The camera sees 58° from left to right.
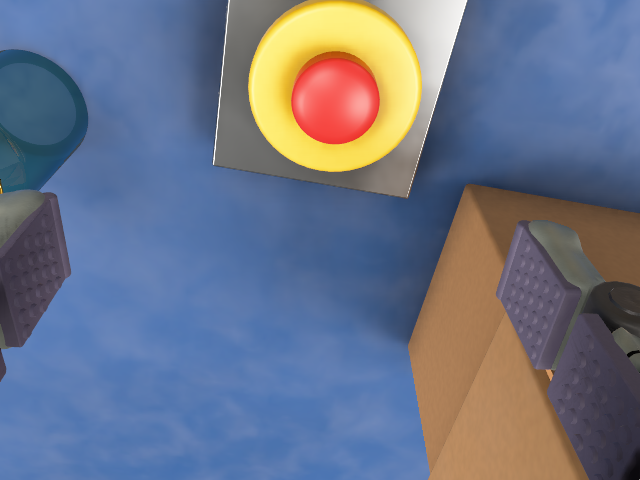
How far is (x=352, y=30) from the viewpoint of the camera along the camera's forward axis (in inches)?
10.97

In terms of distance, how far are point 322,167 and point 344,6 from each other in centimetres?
8.4

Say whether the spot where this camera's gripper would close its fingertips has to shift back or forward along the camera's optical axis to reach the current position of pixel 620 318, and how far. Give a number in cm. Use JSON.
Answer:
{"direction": "back", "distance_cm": 3.4}

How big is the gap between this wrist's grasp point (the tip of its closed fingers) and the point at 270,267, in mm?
314

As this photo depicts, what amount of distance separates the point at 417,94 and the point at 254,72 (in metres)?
0.084

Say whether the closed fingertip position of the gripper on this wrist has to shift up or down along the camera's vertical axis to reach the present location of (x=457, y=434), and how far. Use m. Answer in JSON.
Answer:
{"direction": "down", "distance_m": 0.108}

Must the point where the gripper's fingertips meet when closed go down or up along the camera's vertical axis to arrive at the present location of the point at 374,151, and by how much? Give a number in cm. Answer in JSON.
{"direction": "up", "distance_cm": 4.9}

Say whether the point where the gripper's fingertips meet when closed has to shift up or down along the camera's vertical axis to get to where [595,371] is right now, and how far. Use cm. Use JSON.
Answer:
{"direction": "down", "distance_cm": 2.2}

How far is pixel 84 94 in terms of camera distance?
0.379 meters

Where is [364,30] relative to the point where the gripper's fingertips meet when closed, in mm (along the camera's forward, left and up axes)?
(139, -29, 102)

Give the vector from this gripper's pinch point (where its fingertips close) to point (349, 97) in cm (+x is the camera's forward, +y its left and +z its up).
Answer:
(13.8, -2.1, 7.0)

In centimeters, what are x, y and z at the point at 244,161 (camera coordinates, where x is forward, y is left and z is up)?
(36.5, 4.8, 5.0)

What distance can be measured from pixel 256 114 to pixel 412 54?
0.085 m

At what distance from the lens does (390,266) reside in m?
0.450

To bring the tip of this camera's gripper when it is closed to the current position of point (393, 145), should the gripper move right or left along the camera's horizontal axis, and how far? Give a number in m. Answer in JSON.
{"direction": "right", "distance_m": 0.047}

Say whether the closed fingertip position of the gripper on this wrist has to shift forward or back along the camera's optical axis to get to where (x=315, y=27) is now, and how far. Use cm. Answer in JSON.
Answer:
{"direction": "forward", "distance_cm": 13.8}

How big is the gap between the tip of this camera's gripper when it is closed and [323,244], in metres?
0.300

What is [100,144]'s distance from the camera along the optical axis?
0.397 meters

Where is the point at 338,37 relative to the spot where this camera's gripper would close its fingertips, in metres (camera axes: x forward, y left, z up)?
(0.140, -0.016, 0.100)

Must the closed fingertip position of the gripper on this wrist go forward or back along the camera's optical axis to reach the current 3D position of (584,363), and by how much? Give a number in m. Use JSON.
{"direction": "back", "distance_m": 0.035}
